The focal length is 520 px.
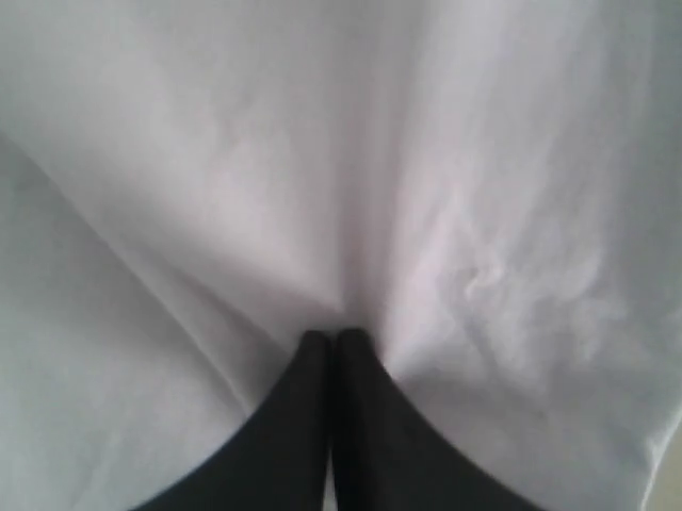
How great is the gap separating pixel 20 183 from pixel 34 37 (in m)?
0.029

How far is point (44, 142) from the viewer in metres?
0.102

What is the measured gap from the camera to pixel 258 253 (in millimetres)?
108

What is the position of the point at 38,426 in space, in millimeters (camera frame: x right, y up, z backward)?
(-70, -45, -123)

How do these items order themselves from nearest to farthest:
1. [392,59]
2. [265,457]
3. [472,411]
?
1. [265,457]
2. [392,59]
3. [472,411]

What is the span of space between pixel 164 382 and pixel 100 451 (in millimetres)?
26

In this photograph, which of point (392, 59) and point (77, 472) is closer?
point (392, 59)

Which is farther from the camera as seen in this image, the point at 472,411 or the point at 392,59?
the point at 472,411

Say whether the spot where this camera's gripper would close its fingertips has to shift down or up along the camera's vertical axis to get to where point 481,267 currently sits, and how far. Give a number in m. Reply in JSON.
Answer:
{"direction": "up", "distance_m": 0.025}

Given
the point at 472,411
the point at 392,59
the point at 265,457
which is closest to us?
the point at 265,457

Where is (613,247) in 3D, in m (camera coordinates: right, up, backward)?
(0.054, -0.003, -0.104)

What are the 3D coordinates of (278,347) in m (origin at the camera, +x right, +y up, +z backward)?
(-0.013, -0.025, -0.115)

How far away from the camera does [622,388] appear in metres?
0.113

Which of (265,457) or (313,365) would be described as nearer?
(265,457)

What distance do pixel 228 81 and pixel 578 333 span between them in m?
0.087

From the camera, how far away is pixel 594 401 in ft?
0.381

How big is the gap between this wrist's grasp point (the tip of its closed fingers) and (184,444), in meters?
0.040

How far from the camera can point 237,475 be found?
6.6 centimetres

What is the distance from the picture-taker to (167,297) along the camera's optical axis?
0.114 meters

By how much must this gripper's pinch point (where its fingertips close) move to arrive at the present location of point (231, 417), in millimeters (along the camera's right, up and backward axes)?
(-24, -11, -2)

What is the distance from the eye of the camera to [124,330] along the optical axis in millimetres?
117

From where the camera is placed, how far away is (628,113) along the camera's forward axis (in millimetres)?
94

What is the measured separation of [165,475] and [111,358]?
3.2 cm

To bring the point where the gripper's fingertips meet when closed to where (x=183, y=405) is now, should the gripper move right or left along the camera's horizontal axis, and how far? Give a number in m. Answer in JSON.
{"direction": "left", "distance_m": 0.035}

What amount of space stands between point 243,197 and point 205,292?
0.94 inches

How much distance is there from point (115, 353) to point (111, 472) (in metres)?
0.033

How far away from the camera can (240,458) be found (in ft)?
0.230
